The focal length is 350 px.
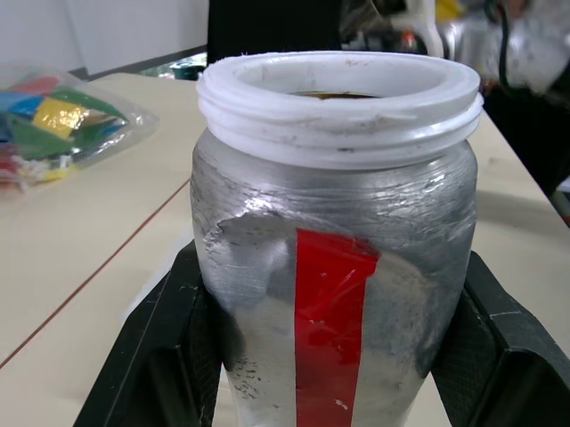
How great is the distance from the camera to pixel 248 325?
0.064 m

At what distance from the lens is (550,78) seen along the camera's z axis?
29.8cm

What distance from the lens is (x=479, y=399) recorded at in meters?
0.061

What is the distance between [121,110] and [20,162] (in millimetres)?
147

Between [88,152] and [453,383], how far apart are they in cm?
43.0

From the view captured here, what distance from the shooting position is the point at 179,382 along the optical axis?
0.198 feet

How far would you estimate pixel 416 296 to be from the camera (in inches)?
2.28

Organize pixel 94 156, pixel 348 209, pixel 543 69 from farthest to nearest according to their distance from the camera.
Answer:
pixel 94 156 > pixel 543 69 > pixel 348 209

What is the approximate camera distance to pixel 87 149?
1.299 feet

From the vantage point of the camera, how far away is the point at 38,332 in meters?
0.221

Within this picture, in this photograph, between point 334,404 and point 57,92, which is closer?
point 334,404

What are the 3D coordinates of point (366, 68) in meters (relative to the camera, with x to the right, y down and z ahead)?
(0.017, -0.031, 0.072)

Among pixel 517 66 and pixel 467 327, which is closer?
pixel 467 327

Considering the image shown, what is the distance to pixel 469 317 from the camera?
63mm

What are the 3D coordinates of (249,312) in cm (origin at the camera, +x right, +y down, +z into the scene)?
(-0.6, 1.7, 6.2)

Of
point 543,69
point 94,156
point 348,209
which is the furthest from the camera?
point 94,156

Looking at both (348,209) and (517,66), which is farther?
(517,66)

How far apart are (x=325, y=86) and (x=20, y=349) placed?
24.4cm

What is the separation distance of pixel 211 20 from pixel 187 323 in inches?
44.24

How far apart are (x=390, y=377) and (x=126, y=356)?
48 mm

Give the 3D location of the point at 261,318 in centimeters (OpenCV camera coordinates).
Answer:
(-0.4, 1.8, 6.2)

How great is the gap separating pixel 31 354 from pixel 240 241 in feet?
0.735

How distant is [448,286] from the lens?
0.198 feet
